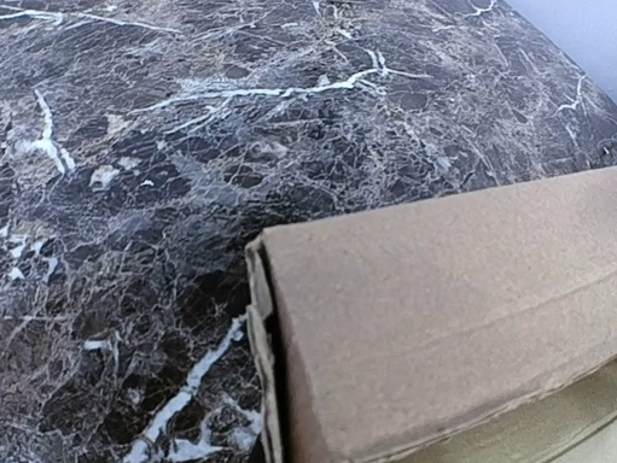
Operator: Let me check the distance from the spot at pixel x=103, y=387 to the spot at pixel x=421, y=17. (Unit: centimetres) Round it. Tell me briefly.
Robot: It comes to 41 centimeters.
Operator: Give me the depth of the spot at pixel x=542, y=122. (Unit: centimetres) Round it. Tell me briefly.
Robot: I'd estimate 34 centimeters.
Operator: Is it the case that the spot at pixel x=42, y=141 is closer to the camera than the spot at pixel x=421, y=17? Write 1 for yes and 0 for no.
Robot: 1
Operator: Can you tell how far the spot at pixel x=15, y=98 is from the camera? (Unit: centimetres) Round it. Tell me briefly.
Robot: 19 centimeters from the camera.
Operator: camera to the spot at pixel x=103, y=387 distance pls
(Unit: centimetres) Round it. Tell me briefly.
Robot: I'd estimate 14 centimeters.
